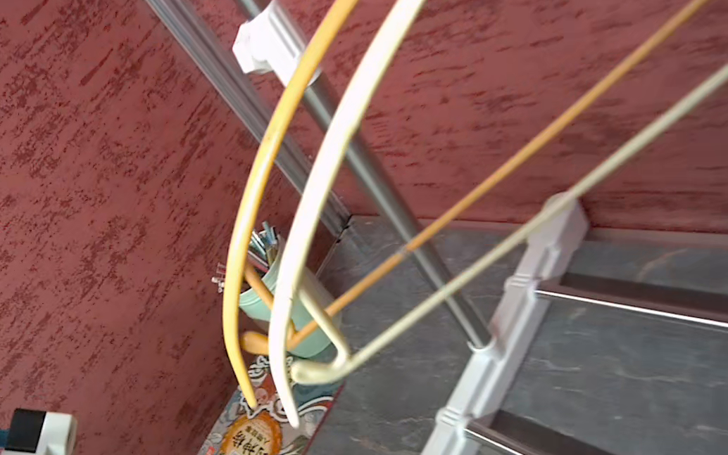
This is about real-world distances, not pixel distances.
Q: I'd like to know the distance between the spot at pixel [638, 262] and the spot at pixel [673, 165]. A rough figure will do.
A: around 9 centimeters
Q: I'd like to know the distance between the spot at pixel [241, 397] and the spot at pixel [663, 324]. A rough figure will do.
A: around 51 centimeters
Q: I'd like to know the distance between the spot at pixel [145, 412] and the spot at pixel [421, 353]. A rough figure will do.
A: around 41 centimeters
Q: closer to camera: the spot at pixel [145, 412] or the spot at pixel [674, 434]?
A: the spot at pixel [674, 434]
Q: What's the distance to the spot at pixel [673, 165] from the camera position? A rough figure will do.
A: around 53 centimeters
